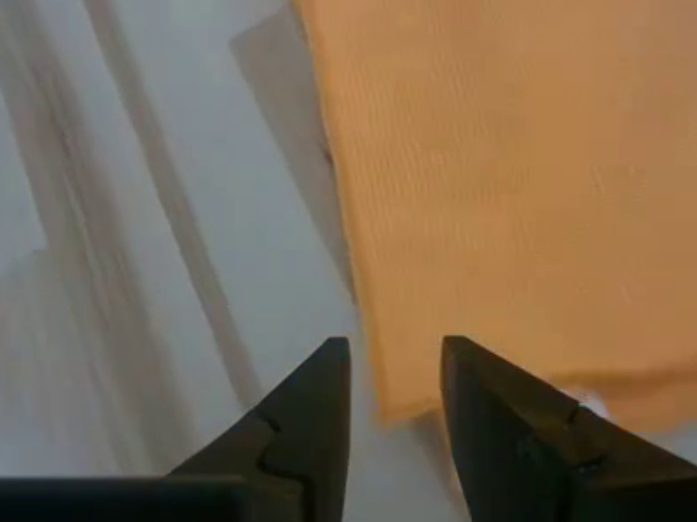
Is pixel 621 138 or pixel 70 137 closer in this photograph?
pixel 621 138

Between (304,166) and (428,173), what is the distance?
4.0 cm

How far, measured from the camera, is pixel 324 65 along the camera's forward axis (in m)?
0.18

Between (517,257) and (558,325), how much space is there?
0.02 metres

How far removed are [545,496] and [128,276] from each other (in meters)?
0.16

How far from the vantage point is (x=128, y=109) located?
0.20 meters

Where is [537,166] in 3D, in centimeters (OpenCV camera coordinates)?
(5.5, -2.8, 16.6)

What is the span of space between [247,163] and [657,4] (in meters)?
0.13

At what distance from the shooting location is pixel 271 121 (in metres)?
0.19

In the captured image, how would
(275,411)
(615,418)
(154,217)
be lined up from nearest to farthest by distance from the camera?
(275,411) < (615,418) < (154,217)

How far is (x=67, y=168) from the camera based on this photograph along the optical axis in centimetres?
20.2

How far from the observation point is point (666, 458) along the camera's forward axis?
62mm

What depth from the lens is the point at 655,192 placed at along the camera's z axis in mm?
157

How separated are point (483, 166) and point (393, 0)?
2.50 inches

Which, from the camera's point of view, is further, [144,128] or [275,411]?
[144,128]

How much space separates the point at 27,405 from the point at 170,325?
5.7cm

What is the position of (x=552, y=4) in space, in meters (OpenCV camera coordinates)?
(0.063, -0.079, 0.175)

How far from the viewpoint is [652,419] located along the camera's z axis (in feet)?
0.48

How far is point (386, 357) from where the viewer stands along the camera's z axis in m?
0.16

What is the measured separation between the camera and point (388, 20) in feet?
0.60

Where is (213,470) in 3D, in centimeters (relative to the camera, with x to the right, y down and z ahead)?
(-1.4, 2.2, 5.8)

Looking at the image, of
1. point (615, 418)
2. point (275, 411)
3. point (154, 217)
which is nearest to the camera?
point (275, 411)
